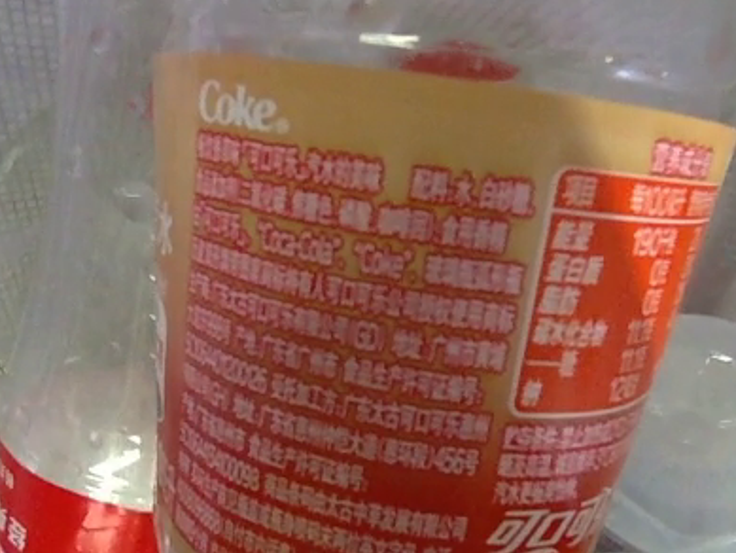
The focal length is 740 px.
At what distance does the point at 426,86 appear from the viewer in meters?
0.049

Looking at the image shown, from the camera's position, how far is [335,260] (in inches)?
2.07

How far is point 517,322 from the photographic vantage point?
53 millimetres

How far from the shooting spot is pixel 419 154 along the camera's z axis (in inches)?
1.97

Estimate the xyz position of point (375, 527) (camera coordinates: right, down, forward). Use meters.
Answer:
(0.001, 0.019, 0.055)

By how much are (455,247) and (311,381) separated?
1.4cm

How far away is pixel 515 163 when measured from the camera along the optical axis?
0.050 meters

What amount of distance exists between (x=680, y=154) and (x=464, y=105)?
17 mm

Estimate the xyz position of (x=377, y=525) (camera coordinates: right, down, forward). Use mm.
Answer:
(1, 19, 55)

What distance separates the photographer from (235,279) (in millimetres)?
57

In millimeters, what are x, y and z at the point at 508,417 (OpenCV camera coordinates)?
(10, 10, 54)

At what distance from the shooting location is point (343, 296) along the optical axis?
0.053 metres

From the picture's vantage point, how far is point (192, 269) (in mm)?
60

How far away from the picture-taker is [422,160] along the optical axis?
50mm

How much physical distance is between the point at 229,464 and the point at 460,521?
0.062ft

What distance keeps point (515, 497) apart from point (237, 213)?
30 mm
